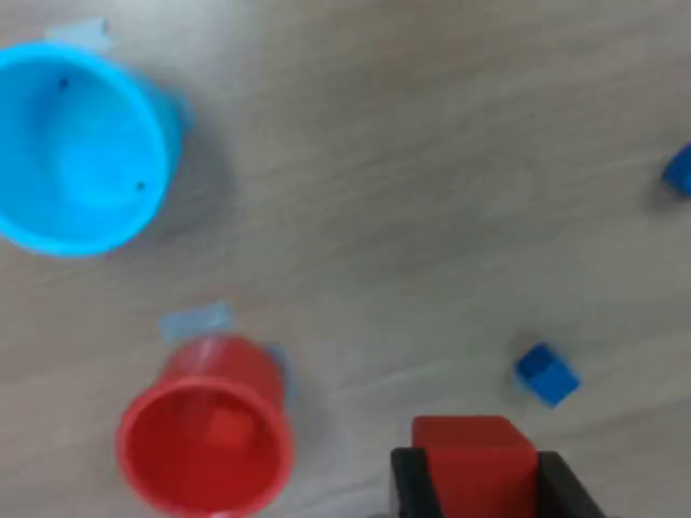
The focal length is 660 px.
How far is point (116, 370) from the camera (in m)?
0.424
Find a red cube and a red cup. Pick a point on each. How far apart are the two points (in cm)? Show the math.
Red cube: pixel (474, 459), depth ≈ 14.1 cm
Red cup: pixel (206, 454), depth ≈ 42.0 cm
Difference across the image ≈ 14.0 cm
Depth difference = 42.0 − 14.1 = 27.9 cm
Straight-line distance = √(difference across the image² + depth difference²) = √(14.0² + 27.9²) = 31.2 cm
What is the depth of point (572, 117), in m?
0.379
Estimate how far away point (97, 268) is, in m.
0.401
